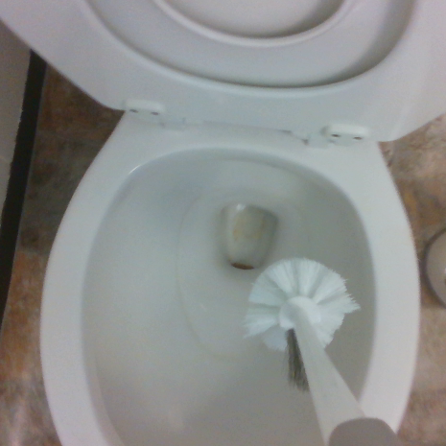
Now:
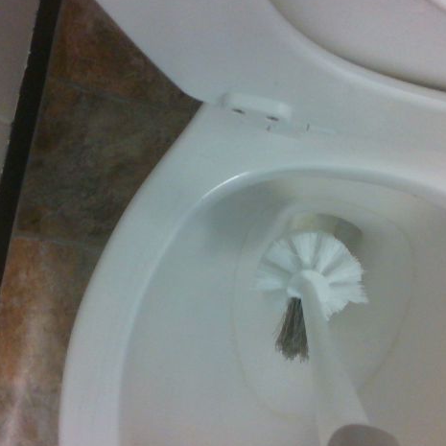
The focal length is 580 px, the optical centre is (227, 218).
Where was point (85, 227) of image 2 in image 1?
hidden
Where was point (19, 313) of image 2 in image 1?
[24, 317]
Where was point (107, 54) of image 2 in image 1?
[83, 109]
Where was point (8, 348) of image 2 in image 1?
[16, 348]
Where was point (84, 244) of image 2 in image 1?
hidden
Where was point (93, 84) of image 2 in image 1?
[73, 133]
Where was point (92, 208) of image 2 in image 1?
hidden
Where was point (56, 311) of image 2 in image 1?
hidden
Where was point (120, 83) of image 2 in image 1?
[94, 130]
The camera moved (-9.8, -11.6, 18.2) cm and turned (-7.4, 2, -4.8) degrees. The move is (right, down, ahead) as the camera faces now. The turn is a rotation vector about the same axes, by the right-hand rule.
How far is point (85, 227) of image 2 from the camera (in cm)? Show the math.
Same point in image 1: hidden, so can't triangulate
Estimated depth ≈ 75.6 cm
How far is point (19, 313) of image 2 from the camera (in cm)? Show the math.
Same point in image 1: (24, 317)
Lens distortion: small
With the camera's turn undone = (24, 317) rotated by (7.4, -2, 4.8) degrees = (-1, 224)
Shift in y = 224 - 313 = -89 px
Pixels from centre = 224 - 218 = 6 px
Depth = (focal length × move down - pixels from centre × move ahead) / shift = (580 × (-11.6) - 6 × 18.2) / (-89) = (-6728 - 109.2) / (-89) = -6837.2 / (-89) = 76.8 cm
